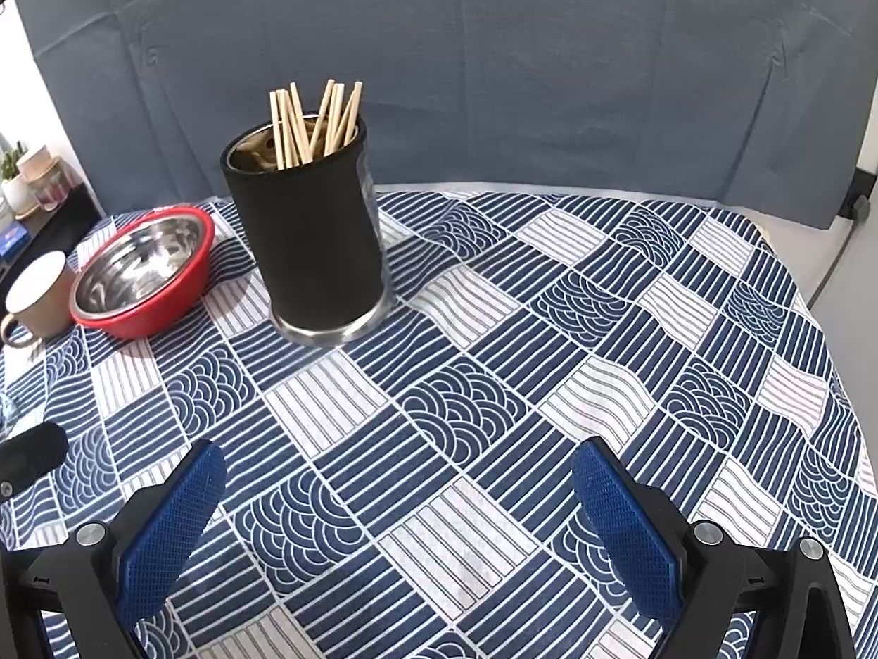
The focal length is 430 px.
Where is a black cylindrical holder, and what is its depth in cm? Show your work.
Position in the image: (318, 247)
Edges: (249, 242), (378, 223)
Span in the image = sqrt((378 - 249)^2 + (242 - 223)^2) = 130 px
Physical span: about 9.8 cm
Distance from the camera = focal length * physical span / span in the image = 430 * 9.8 / 130 = 32.4 cm
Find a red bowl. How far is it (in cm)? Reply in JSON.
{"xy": [145, 272], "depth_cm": 42.6}
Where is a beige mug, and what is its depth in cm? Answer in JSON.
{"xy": [36, 296], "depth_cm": 36.2}
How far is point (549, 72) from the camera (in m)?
0.366
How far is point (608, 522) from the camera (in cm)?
9.1
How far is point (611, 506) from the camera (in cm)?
9.0
